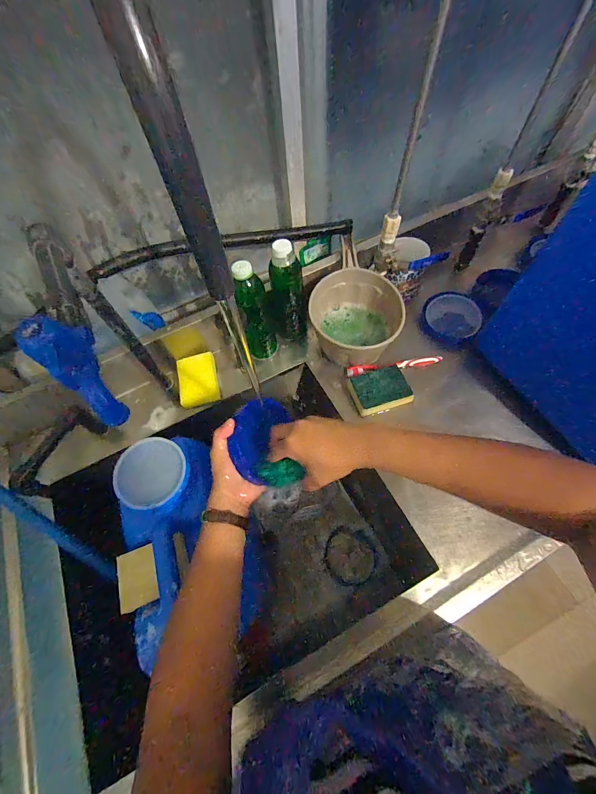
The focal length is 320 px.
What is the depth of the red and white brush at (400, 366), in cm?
62.7
